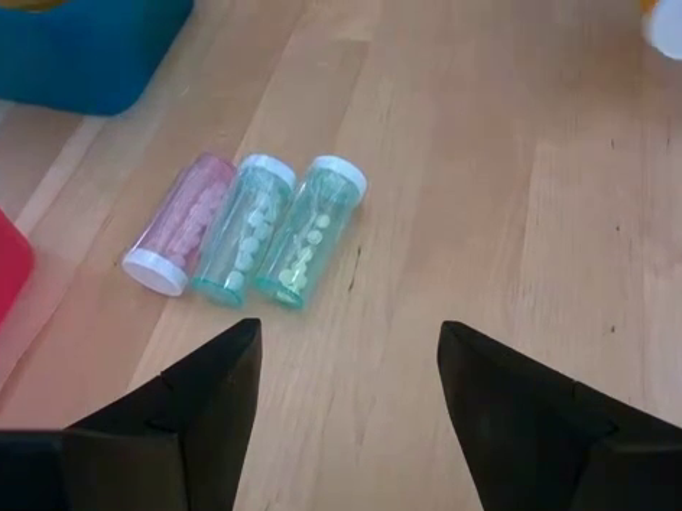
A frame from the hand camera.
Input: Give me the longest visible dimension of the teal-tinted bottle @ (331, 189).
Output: about 6.5 centimetres
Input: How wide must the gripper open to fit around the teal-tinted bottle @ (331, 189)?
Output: about 2.4 centimetres
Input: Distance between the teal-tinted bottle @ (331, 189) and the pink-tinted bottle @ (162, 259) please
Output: about 7.5 centimetres
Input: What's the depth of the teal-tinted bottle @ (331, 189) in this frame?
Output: about 19.9 centimetres
